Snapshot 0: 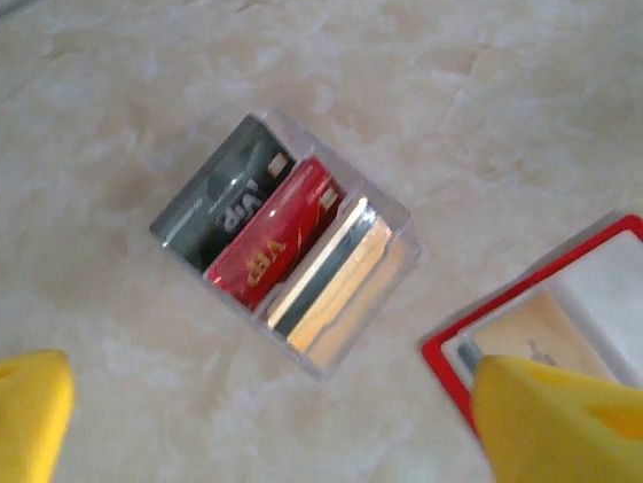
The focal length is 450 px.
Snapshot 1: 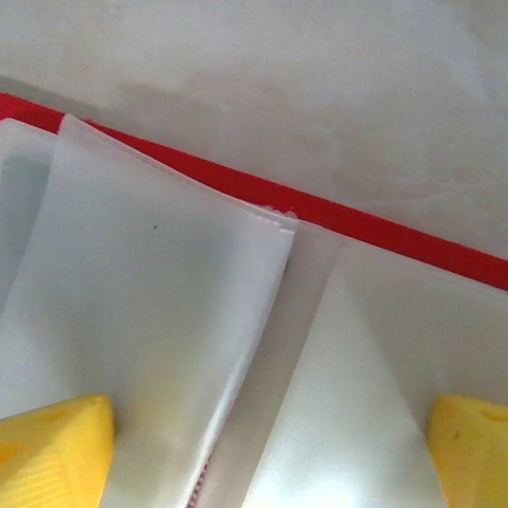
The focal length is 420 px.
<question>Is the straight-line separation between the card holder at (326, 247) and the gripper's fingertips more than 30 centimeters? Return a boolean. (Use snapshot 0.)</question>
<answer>False</answer>
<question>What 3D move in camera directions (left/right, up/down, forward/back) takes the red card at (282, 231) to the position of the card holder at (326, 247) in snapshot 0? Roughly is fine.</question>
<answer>Right: 2 centimeters / down: 1 centimeter / back: 1 centimeter.</answer>
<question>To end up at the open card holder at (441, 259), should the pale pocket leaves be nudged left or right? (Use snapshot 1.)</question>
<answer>Right.</answer>
